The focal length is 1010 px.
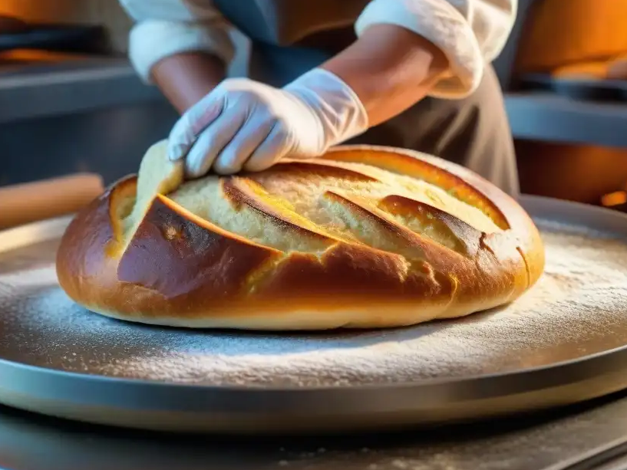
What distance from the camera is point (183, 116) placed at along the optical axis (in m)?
1.10

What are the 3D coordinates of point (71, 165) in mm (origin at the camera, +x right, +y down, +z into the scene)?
(-769, -222, 3202)

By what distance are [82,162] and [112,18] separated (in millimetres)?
493

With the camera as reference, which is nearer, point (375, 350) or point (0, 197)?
point (375, 350)

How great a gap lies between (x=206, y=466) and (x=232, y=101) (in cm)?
50

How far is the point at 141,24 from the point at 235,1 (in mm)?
215

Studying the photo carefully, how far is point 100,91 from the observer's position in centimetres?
293

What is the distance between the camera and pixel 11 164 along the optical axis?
2994 millimetres

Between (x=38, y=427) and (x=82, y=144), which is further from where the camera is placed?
(x=82, y=144)

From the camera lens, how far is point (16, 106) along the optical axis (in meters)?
2.65

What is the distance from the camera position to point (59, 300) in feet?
3.40

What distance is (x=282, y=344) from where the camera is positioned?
874mm

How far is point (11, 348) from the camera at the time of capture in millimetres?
874

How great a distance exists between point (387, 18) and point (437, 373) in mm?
640

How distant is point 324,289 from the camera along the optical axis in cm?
90

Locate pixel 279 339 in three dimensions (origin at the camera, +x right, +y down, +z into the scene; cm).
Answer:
(-3, 9, 89)

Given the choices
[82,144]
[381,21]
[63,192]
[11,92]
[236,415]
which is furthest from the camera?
[82,144]

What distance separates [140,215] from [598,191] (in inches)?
91.6

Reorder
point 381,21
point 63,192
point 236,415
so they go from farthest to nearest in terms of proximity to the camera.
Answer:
point 63,192, point 381,21, point 236,415

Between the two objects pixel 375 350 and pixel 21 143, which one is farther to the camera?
pixel 21 143

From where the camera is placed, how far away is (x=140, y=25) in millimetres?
1805

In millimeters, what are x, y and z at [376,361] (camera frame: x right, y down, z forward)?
(51, 103, 823)

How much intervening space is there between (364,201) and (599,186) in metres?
2.26
